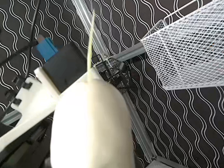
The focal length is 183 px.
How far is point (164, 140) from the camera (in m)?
0.67
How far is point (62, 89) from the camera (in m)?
0.13
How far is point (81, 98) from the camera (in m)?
0.08
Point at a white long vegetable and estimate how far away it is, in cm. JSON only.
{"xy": [92, 142], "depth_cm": 6.8}
